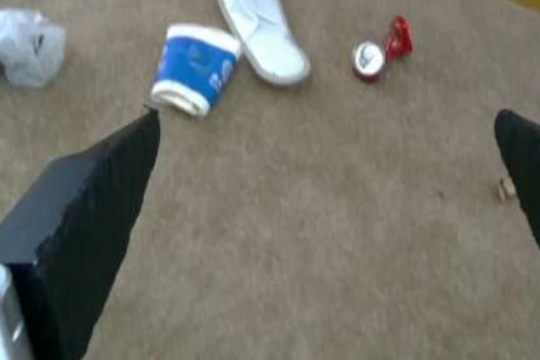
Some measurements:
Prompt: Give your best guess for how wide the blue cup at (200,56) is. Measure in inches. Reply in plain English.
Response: To fit around the blue cup at (200,56), the fingers should spread 3.9 inches.

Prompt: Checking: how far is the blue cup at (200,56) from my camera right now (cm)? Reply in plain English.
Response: In camera coordinates, the blue cup at (200,56) has a depth of 59.1 centimetres.

